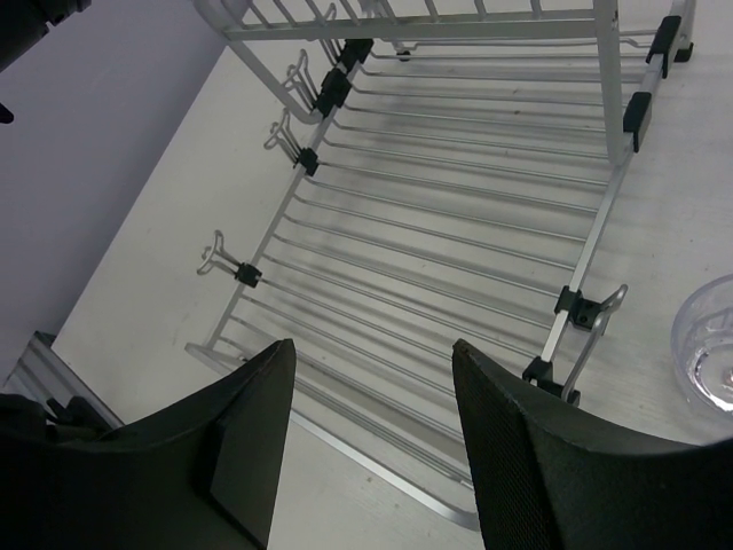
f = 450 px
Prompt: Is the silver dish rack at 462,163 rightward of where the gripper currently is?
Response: yes

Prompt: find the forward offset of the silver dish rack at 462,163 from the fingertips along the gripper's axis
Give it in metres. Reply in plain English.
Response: Looking down the gripper's axis, the fingertips are behind the silver dish rack at 462,163 by 0.296 m.

